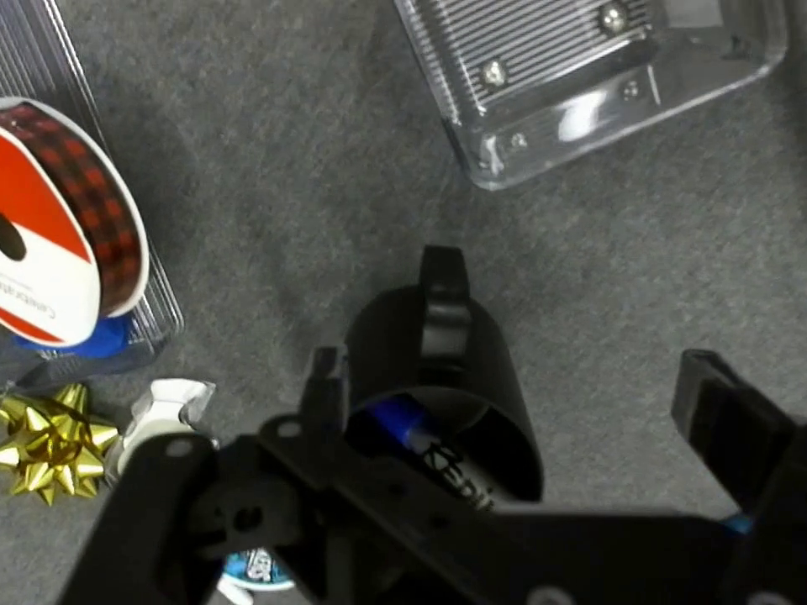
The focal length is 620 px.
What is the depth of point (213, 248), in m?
0.292
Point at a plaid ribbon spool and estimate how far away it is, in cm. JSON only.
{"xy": [31, 223], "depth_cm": 23.2}
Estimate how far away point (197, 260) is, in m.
0.295
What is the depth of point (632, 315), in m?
0.299
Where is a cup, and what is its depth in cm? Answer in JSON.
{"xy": [444, 335], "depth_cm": 20.4}
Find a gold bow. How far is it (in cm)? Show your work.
Position in the image: (55, 442)
Edge pixels: (20, 396), (90, 498)
Span in pixels = √((90 − 20)² + (498 − 396)²) = 124 px
Real span ≈ 6.7 cm
Depth = focal length × real span / span in pixels = 620 × 6.7 / 124 = 33.5 cm
